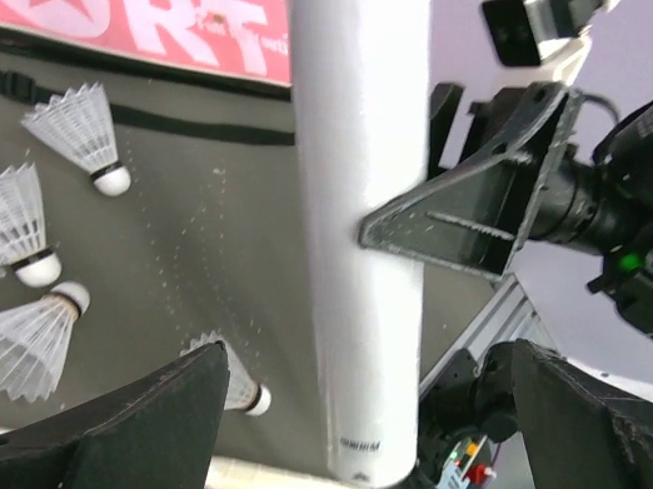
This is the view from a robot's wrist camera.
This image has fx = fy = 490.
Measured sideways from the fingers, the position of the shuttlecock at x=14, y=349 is 21.3 centimetres to the left.
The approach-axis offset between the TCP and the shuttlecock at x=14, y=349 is 7.7 centimetres.
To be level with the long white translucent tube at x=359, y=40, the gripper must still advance 12.5 centimetres.
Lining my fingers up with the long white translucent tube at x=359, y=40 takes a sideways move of 0.4 centimetres to the left.
